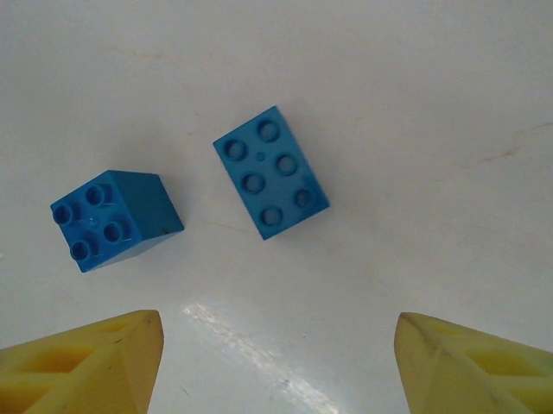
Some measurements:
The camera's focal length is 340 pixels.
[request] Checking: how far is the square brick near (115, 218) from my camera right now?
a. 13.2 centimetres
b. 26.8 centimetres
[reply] a. 13.2 centimetres
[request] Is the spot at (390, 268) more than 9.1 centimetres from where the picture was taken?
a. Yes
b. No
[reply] a. Yes
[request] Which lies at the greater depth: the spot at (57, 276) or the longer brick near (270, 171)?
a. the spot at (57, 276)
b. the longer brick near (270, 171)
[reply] a. the spot at (57, 276)
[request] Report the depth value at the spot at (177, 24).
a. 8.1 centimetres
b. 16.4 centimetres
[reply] b. 16.4 centimetres
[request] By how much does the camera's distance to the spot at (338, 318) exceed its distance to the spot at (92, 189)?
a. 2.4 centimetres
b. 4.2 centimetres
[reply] a. 2.4 centimetres
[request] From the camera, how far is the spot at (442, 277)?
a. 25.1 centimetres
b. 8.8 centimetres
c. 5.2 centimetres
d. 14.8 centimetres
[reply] d. 14.8 centimetres
